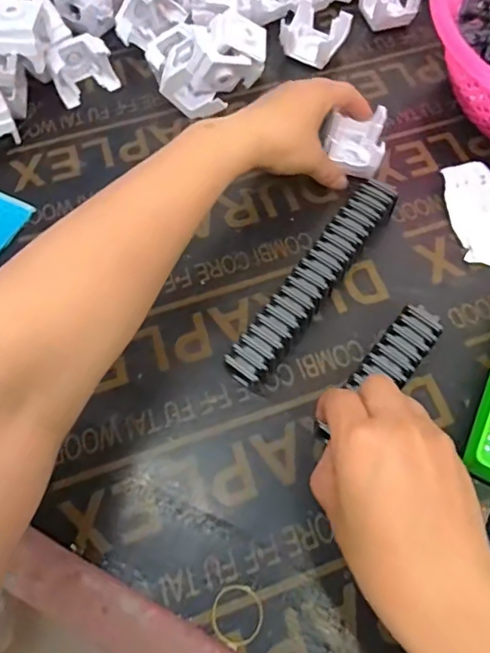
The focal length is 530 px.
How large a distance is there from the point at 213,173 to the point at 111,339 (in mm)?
118

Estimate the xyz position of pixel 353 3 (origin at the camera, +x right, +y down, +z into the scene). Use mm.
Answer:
(116, -344, 527)

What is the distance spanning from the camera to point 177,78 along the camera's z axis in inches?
17.23

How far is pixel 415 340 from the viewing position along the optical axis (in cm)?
36.2

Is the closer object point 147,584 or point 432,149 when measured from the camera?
point 147,584

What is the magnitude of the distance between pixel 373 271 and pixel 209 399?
0.159 meters

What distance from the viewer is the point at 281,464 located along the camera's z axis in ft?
1.182

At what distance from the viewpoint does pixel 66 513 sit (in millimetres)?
350

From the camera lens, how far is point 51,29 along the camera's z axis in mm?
457

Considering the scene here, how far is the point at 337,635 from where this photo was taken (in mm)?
325

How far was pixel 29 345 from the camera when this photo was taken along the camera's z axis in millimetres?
251

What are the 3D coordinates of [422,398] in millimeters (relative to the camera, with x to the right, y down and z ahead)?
(122, 48, 375)

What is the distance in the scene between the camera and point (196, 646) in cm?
31.6

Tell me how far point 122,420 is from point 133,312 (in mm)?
108

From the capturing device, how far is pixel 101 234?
283 mm

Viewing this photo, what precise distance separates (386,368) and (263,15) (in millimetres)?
379

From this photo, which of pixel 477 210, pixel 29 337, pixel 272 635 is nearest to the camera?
pixel 29 337

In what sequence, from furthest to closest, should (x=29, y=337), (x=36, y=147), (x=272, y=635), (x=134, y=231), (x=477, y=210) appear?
(x=36, y=147), (x=477, y=210), (x=272, y=635), (x=134, y=231), (x=29, y=337)

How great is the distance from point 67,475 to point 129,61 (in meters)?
0.390

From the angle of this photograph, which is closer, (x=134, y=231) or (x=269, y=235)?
(x=134, y=231)

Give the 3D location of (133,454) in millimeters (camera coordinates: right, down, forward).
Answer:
(-74, 83, 366)

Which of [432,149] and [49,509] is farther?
[432,149]

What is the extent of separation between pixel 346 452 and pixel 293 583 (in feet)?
0.392
